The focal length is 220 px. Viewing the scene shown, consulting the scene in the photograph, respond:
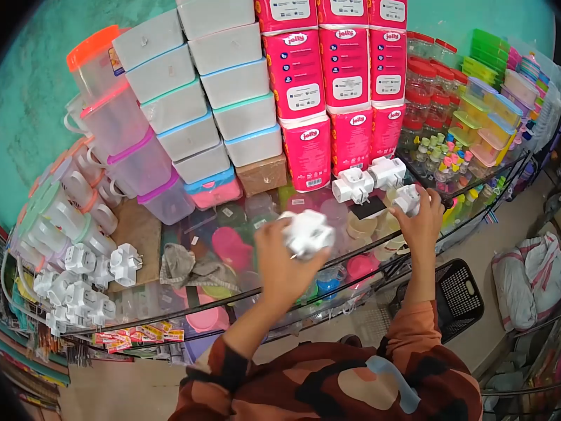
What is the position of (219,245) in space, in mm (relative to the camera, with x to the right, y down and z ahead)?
(-152, 86, 511)

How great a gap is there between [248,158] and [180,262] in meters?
0.25

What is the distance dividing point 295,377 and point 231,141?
0.42 meters

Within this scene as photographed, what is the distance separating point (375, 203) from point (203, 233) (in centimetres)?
46.8

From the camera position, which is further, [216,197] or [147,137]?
[216,197]

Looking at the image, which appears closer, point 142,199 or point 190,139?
point 190,139

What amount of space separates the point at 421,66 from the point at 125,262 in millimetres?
870

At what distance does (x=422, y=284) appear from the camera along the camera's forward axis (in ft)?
1.00

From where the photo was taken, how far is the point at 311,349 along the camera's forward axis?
0.34 meters

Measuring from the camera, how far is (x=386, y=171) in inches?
17.53

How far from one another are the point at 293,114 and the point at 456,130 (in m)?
0.61

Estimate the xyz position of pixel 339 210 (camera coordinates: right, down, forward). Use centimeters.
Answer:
(13.7, 0.0, 48.9)

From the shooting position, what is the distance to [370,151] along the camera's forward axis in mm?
487

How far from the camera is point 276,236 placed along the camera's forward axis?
308 millimetres

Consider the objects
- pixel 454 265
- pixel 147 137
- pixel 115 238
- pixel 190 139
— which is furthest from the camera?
pixel 454 265

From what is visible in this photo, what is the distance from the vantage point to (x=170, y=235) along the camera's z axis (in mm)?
702

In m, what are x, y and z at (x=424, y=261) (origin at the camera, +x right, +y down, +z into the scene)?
(0.253, 0.089, 0.312)

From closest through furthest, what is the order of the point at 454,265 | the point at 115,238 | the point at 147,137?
1. the point at 147,137
2. the point at 115,238
3. the point at 454,265

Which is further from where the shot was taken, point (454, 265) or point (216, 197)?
point (454, 265)

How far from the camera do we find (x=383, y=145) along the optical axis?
47.8 cm

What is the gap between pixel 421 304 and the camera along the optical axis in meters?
0.29

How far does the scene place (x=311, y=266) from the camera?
29.9 centimetres

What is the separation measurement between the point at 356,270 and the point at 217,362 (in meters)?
0.57
